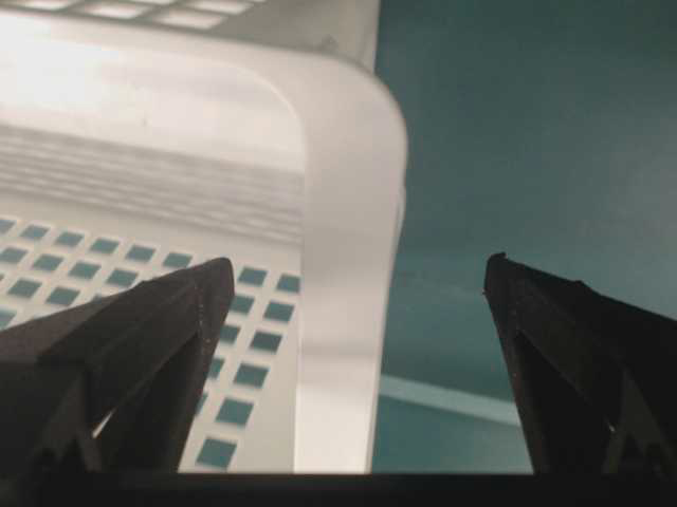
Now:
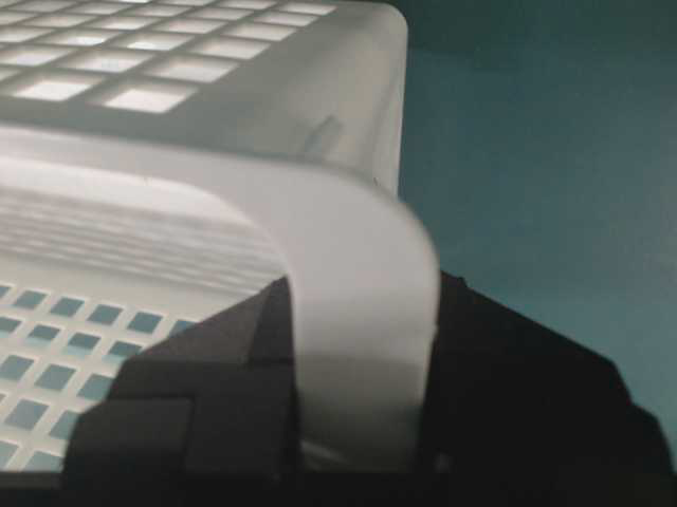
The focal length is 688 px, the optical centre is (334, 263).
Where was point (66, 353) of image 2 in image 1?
[70, 277]
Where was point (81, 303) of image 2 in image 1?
[82, 236]
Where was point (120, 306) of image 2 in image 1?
[117, 239]
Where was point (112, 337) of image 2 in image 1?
[111, 265]
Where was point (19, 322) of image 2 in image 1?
[26, 252]
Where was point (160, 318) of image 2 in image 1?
[154, 250]
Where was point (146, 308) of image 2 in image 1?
[141, 241]
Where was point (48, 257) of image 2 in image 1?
[50, 195]
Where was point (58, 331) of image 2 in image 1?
[62, 259]
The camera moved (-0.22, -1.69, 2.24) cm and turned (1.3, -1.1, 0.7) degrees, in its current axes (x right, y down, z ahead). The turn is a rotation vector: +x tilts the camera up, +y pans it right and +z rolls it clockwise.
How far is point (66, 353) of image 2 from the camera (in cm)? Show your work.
Match in image 1: (70, 277)
Lens distortion: small
With the camera's turn undone = (70, 277) rotated by (-1.3, 1.1, -0.7) degrees = (85, 296)
Parallax in y = 296 - 353 = -57 px
Pixels from centre = 296 - 263 = 33 px
Depth = (focal length * move down - pixels from centre * move ahead) / parallax = (688 * (-1.69) - 33 * 2.24) / (-57) = (-1162.72 - 73.92) / (-57) = -1236.64 / (-57) = 21.7 cm
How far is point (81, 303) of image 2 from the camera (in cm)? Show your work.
Match in image 1: (82, 236)
Lens distortion: small
With the camera's turn undone = (82, 236) rotated by (-1.3, 1.1, -0.7) degrees = (97, 255)
Parallax in y = 255 - 303 = -48 px
Pixels from centre = 255 - 263 = -8 px
Depth = (focal length * move down - pixels from centre * move ahead) / parallax = (688 * (-1.69) - (-8) * 2.24) / (-48) = (-1162.72 - (-17.92)) / (-48) = -1144.8 / (-48) = 23.8 cm
